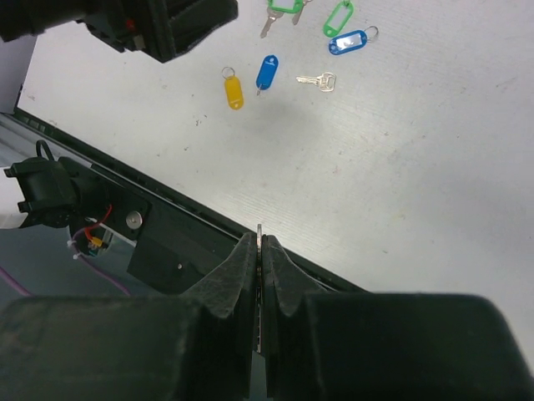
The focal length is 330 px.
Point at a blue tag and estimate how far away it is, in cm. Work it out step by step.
Position in the image: (269, 66)
Endpoints: (260, 90), (273, 55)
Span in the image = sqrt((273 - 260)^2 + (90 - 55)^2) = 37 px
Physical span ≈ 5.0 cm
Distance = focal length * physical span / span in the image = 330 * 5.0 / 37 = 44.6 cm
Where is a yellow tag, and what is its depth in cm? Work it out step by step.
Position in the image: (232, 85)
Endpoints: (230, 76), (237, 109)
Span in the image = sqrt((237 - 230)^2 + (109 - 76)^2) = 34 px
Physical span ≈ 4.8 cm
Distance = focal length * physical span / span in the image = 330 * 4.8 / 34 = 46.6 cm
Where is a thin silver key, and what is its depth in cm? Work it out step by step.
Position in the image: (325, 81)
Endpoints: (299, 81), (335, 81)
Span in the image = 335 - 299 = 36 px
Physical span ≈ 4.7 cm
Distance = focal length * physical span / span in the image = 330 * 4.7 / 36 = 43.1 cm
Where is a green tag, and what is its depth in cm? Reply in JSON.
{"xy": [332, 27], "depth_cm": 42.9}
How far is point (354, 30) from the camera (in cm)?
42.2
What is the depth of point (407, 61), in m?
0.404
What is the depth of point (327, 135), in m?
0.436
